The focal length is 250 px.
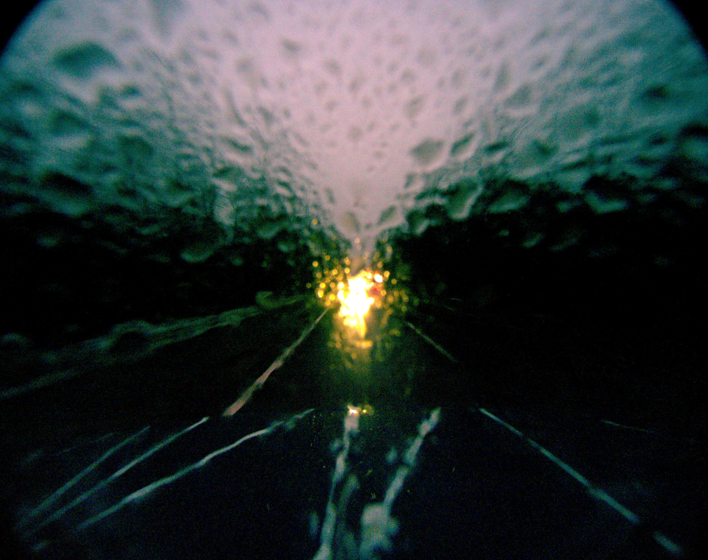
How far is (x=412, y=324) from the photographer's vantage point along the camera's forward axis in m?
9.14

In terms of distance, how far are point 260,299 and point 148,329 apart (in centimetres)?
1201

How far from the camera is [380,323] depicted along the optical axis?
956 cm

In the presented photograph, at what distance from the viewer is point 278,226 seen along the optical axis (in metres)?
31.1

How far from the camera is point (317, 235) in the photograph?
184 ft

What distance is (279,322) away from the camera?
1121cm

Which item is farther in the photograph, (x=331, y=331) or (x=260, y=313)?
(x=260, y=313)

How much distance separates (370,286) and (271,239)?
2641cm

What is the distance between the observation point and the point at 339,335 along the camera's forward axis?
7769 mm

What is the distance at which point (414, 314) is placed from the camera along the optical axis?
38.7 ft

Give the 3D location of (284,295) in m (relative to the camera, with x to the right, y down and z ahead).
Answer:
(-8.44, 1.48, 29.70)

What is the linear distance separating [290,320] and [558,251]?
15.7 m

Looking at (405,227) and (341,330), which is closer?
(341,330)

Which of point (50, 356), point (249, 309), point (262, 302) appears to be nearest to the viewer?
point (50, 356)

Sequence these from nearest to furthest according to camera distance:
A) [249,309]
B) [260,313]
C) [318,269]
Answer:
[260,313] → [249,309] → [318,269]

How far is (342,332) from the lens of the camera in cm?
806

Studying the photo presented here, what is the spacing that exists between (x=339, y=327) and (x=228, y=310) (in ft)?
34.9

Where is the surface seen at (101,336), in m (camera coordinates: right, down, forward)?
(-8.69, 1.82, 8.50)

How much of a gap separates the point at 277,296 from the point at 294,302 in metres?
7.65

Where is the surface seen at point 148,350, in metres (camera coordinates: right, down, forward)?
(-5.69, 1.85, 6.82)

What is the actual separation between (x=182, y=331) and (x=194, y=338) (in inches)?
64.7

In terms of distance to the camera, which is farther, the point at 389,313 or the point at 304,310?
the point at 304,310

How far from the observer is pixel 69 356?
6.41 m
